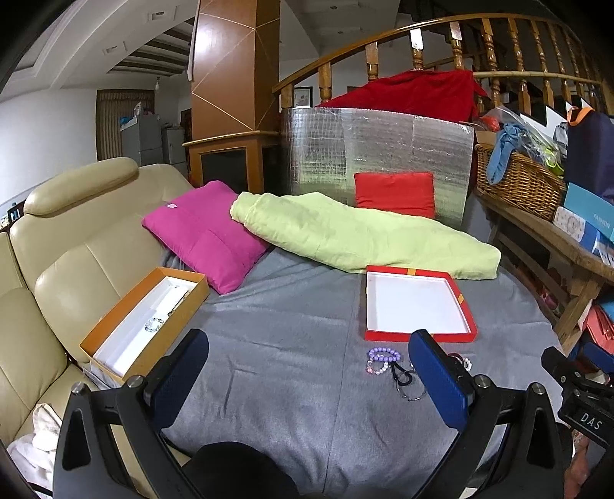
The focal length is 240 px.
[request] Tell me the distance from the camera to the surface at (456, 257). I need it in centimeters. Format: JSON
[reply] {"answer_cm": 64.1}
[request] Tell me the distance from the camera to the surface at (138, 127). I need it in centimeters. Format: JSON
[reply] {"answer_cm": 278.9}
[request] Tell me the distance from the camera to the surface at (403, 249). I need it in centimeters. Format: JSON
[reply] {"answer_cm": 68.9}
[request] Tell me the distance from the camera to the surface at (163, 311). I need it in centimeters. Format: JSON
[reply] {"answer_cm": 53.6}
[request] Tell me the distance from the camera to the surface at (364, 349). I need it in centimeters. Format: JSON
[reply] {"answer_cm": 44.7}
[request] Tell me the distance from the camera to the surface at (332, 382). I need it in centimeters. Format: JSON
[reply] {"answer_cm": 38.2}
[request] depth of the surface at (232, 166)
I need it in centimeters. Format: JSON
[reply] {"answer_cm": 106.9}
